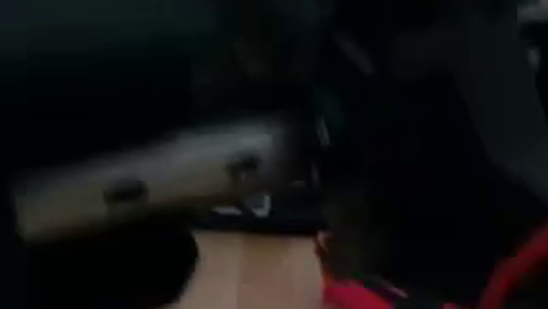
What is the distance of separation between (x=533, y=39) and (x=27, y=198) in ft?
0.314

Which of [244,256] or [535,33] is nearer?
[535,33]

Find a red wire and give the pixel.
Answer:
[501,290]

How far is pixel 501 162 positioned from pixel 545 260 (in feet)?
0.060

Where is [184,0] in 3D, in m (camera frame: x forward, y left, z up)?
(0.096, 0.012, 0.022)

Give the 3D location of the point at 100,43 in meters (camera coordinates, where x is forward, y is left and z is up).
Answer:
(0.087, 0.021, 0.014)

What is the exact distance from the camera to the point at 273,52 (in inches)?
5.12

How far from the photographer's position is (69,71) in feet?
0.280

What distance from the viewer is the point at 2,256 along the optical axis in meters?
0.095

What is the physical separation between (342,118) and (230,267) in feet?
1.468

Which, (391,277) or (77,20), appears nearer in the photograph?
(77,20)

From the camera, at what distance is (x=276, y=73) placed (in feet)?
0.419

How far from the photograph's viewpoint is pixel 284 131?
11.7 cm

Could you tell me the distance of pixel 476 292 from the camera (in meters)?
0.113

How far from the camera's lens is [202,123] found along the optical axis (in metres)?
0.113

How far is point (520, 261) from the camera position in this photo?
0.330ft
